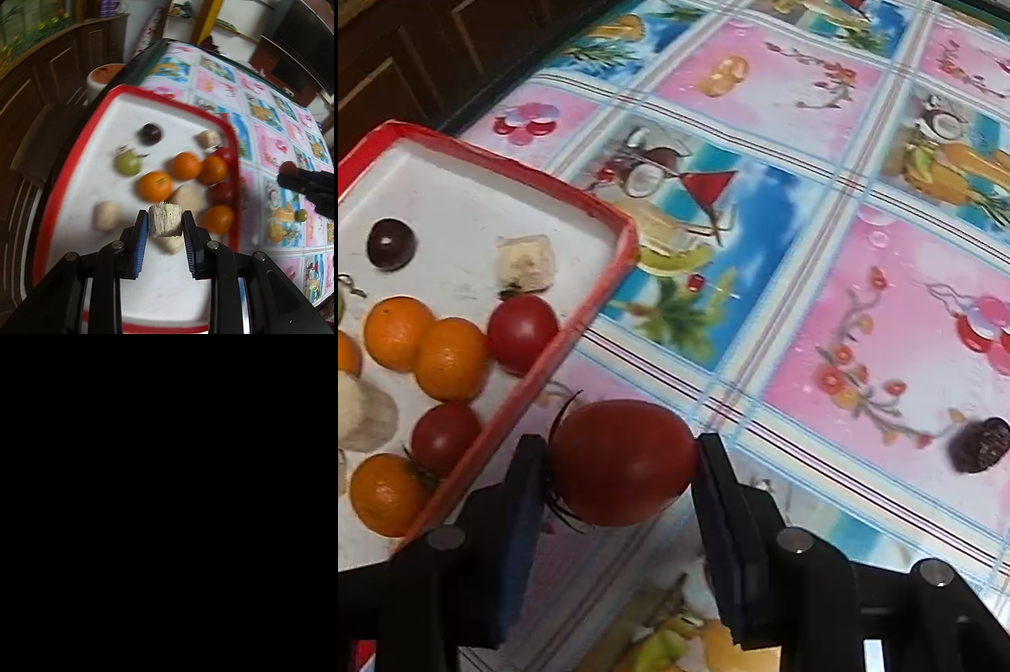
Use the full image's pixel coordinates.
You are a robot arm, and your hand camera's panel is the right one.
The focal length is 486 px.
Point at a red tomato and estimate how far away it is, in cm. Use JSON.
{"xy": [626, 473], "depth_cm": 10.1}
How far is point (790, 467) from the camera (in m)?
0.17
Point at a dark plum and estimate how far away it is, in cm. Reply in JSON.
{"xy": [390, 244], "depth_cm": 22.9}
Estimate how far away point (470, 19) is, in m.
0.91
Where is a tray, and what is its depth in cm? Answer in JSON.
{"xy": [531, 383], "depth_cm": 18.2}
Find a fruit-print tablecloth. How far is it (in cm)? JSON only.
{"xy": [921, 312], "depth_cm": 18.5}
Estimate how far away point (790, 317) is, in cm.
19.8
